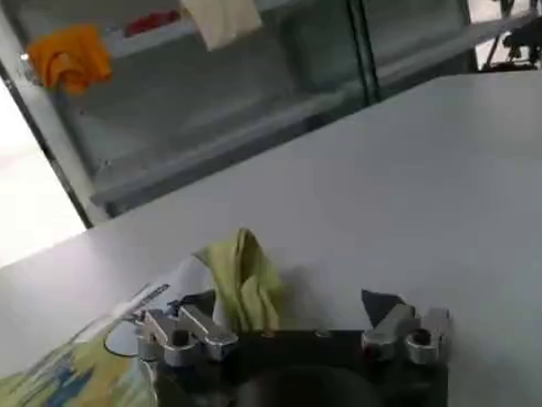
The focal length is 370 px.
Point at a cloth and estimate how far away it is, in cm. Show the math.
Location: (69, 55)
Edges: (39, 75), (103, 47)
Span in the image = sqrt((103 - 39)^2 + (75 - 47)^2) = 70 px
True span ≈ 18.1 cm
Depth = focal length * true span / span in the image = 370 * 18.1 / 70 = 95.7 cm
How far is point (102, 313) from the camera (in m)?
0.340
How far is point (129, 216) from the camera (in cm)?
57.8
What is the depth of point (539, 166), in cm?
33.2
